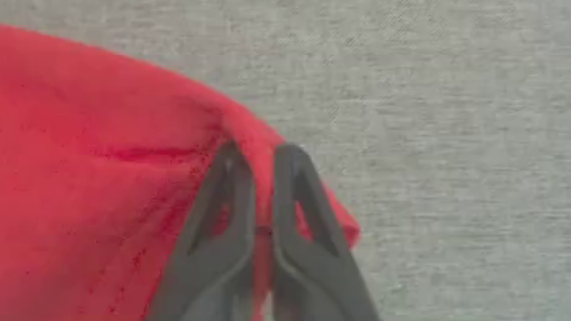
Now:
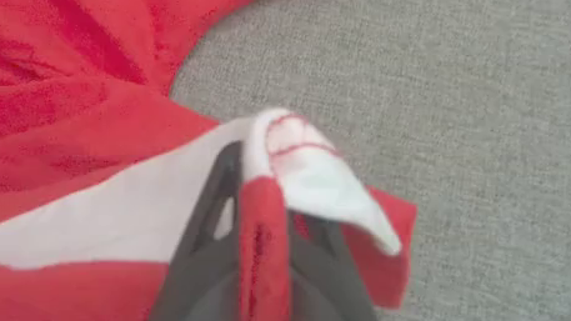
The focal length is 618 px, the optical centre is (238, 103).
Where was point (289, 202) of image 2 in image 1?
moved
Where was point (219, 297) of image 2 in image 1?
on the gripper
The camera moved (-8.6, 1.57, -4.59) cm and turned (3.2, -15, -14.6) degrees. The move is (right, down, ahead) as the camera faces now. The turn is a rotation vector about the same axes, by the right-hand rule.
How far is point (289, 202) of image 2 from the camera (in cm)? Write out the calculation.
In image 1: it moved, so can't triangulate
Estimated depth ~ 9.0 cm
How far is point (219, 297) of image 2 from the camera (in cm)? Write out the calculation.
In image 1: it moves with the camera, so can't triangulate
Estimated depth ~ 7.2 cm
